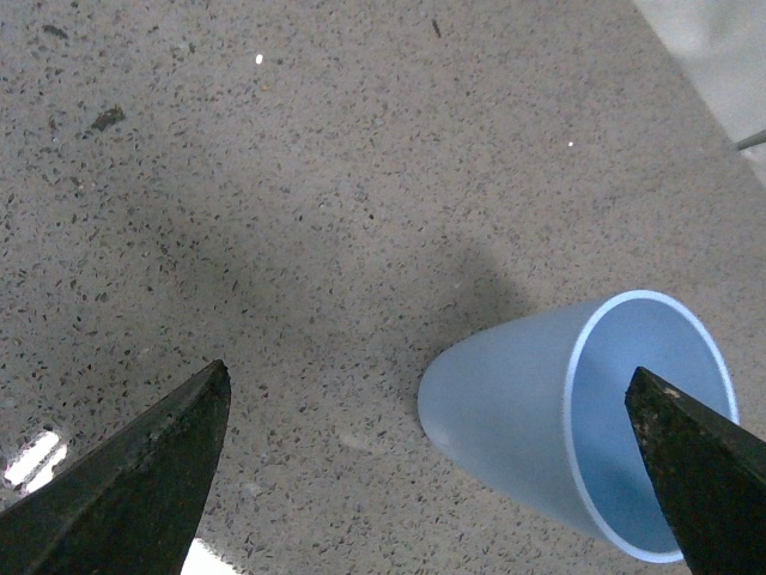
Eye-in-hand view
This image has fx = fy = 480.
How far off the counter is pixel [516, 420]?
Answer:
Roughly 8.3 centimeters.
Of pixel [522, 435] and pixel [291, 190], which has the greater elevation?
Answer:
Pixel [522, 435].
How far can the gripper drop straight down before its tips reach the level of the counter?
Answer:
Roughly 10.9 centimeters.
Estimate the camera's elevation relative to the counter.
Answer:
Roughly 19.8 centimeters.
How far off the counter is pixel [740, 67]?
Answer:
Roughly 3.3 centimeters.
